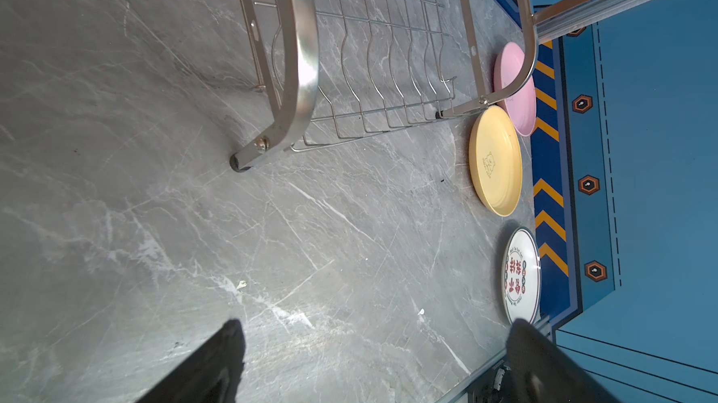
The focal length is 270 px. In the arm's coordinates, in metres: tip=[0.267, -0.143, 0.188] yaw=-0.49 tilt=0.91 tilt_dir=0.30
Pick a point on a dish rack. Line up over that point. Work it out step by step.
Dish rack: pixel (300, 68)
Going straight down, the gripper lands at: (229, 269)
Offset right in the picture ≈ -0.016 m, ignoring height (the point only appears right of the landing spot because of the viewpoint)
Offset up in the picture ≈ 0.099 m
Picture right, in the arm's axes = (cos(yaw), sin(yaw)) = (cos(-0.49), sin(-0.49)) = (0.882, -0.471)
Picture up, in the arm's axes = (-sin(yaw), cos(yaw)) = (0.471, 0.882)
Move = offset right × picture right + offset up × picture up = -0.016 × (0.882, -0.471) + 0.099 × (0.471, 0.882) = (0.033, 0.095) m
Goal = tip + move = (0.267, -0.143) + (0.033, 0.095) = (0.300, -0.048) m
Length of the move = √(0.033² + 0.095²) = 0.101 m
Already lined up (within 0.02 m)? 0.101 ≥ 0.02, so no
